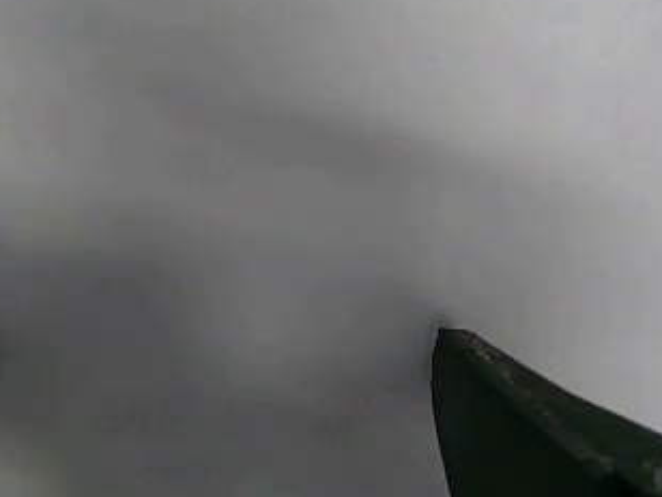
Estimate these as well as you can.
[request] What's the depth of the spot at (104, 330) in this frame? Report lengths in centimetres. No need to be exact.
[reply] 15
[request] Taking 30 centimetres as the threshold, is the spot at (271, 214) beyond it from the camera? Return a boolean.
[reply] false
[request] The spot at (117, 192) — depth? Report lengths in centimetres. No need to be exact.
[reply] 14
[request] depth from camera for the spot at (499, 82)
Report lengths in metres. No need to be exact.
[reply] 0.14
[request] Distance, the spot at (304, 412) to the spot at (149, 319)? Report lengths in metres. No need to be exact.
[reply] 0.03
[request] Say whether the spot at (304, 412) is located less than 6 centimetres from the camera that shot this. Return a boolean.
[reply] false
